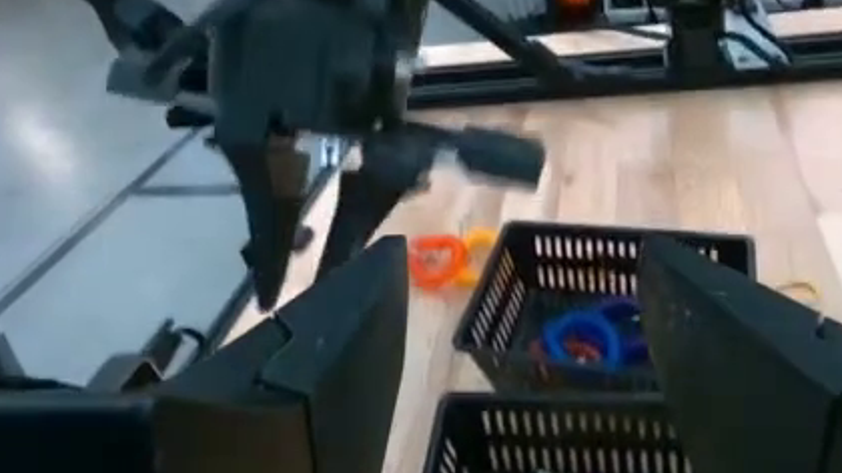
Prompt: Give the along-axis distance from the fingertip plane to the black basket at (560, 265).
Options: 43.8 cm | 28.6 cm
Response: 28.6 cm

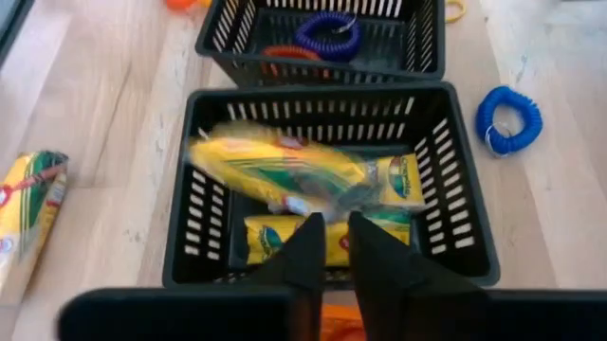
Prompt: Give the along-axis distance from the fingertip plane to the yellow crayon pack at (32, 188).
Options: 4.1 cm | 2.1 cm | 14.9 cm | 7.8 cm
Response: 7.8 cm

